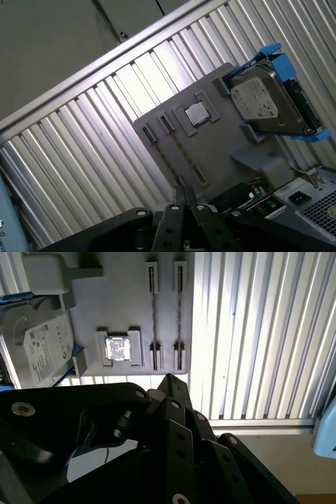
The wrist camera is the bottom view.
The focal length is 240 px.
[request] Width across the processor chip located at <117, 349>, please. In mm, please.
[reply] ~35 millimeters
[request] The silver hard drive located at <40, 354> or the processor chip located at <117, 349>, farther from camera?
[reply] the processor chip
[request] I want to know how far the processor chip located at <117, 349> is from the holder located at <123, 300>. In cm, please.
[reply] ~6.8 centimeters
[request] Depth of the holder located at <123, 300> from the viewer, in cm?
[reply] ~32.4 centimeters
